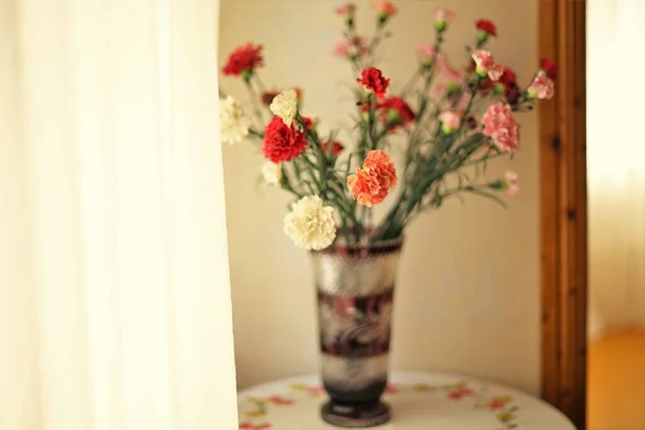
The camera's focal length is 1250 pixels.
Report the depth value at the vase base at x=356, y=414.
about 1.69 meters

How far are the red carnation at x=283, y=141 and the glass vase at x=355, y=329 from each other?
about 0.28 meters

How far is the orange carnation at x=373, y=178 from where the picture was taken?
about 1.51 meters

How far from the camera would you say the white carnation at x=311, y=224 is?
about 1.54 meters

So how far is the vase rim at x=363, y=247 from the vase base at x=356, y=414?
about 0.23 meters

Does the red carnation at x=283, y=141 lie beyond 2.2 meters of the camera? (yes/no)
no

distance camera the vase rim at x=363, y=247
about 1.64 meters

